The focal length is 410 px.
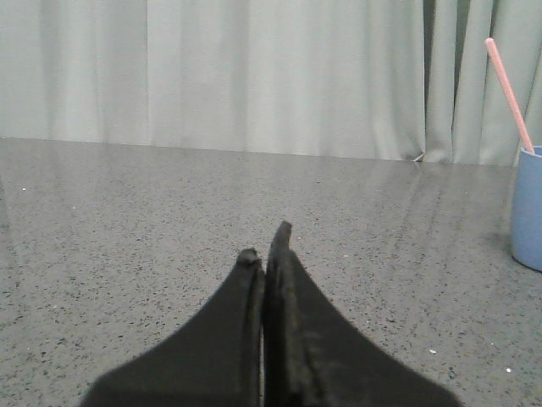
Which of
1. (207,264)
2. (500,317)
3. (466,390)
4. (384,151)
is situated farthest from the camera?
(384,151)

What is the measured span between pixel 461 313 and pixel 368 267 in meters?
0.085

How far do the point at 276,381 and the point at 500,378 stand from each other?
22.6 centimetres

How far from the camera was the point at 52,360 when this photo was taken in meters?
0.239

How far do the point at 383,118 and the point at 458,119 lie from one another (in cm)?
14.2

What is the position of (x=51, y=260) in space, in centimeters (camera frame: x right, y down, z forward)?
(-18.5, 6.4, 35.1)

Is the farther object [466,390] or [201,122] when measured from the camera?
[201,122]

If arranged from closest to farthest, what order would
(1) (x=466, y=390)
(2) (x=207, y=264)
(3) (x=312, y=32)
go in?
1. (1) (x=466, y=390)
2. (2) (x=207, y=264)
3. (3) (x=312, y=32)

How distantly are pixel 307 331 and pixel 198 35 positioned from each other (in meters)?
0.731

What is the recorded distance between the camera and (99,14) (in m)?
0.725

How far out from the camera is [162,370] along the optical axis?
6.1cm

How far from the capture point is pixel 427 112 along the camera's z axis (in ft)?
2.572

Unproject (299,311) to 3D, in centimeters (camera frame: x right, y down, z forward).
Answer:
(0.6, 2.5, 8.3)

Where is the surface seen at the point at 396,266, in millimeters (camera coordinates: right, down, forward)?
(113, 74, 378)

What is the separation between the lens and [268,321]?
10.5 centimetres

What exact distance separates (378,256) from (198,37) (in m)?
0.524

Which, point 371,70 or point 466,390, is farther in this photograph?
point 371,70

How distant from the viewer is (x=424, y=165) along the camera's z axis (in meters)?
0.779

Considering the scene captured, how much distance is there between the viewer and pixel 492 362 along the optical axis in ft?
0.855

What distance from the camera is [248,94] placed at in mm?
774

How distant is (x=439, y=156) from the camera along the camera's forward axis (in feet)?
2.656

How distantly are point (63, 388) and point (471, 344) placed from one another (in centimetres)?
24.8

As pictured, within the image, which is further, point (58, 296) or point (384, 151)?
point (384, 151)
